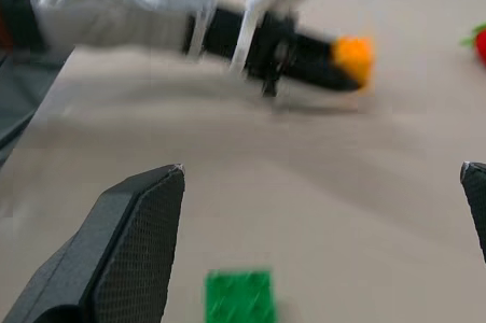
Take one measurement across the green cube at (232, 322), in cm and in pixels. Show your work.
True size ≈ 3.0 cm
Endpoints: (205, 322), (276, 322)
Size in the image = 276 − 205 = 71 px
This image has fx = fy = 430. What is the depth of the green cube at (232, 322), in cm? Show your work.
Distance from the camera = focal length × true size ÷ size in the image = 430 × 3.0 ÷ 71 = 18.2 cm
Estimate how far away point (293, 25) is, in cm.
36.1
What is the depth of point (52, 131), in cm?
33.1
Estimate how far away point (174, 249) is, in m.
0.092
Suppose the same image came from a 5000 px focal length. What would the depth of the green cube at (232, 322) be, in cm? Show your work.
Distance from the camera = focal length × true size ÷ size in the image = 5000 × 3.0 ÷ 71 = 211.3 cm
